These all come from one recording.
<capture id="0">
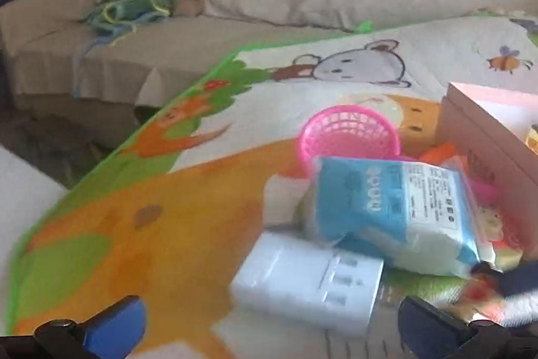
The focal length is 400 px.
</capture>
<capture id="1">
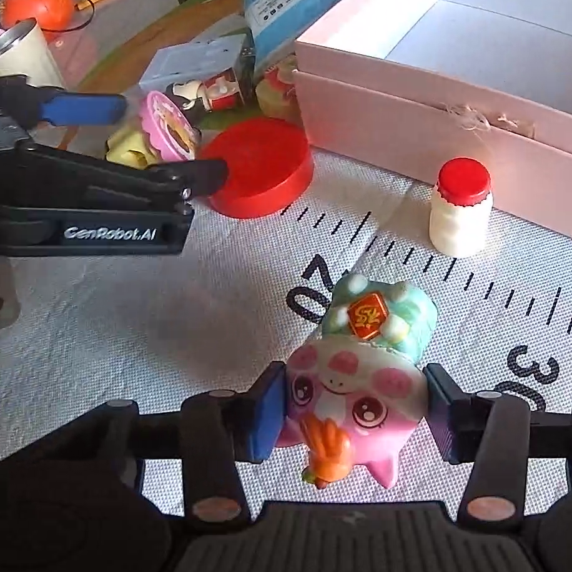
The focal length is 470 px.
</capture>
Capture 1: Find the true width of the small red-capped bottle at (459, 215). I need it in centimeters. 2.7 centimeters or so.
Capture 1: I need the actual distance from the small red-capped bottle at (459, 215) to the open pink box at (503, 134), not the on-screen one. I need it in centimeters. It comes to 4.1 centimeters.
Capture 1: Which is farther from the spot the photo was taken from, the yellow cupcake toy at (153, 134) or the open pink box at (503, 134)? The yellow cupcake toy is more distant.
